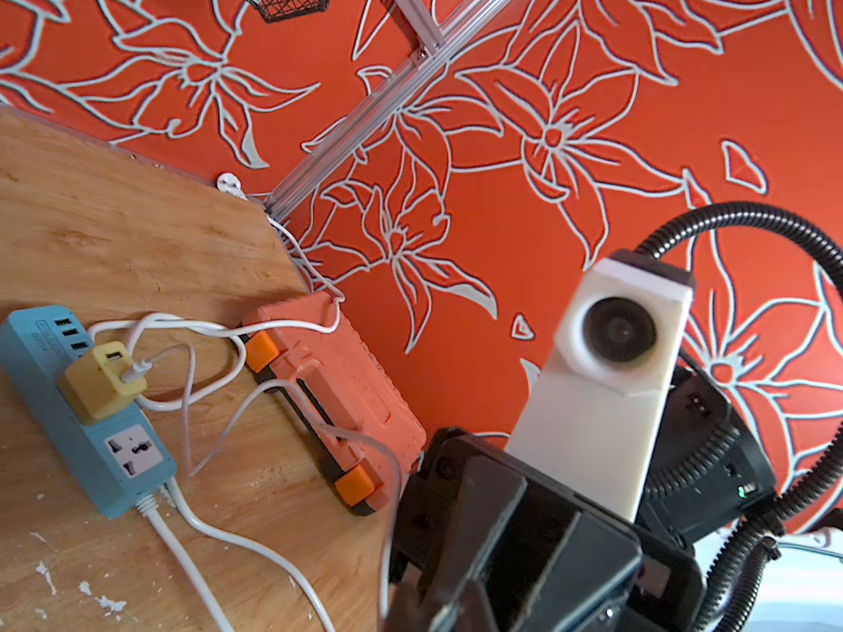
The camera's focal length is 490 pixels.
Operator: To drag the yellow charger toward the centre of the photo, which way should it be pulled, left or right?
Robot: right
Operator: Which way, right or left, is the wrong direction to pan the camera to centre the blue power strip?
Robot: right
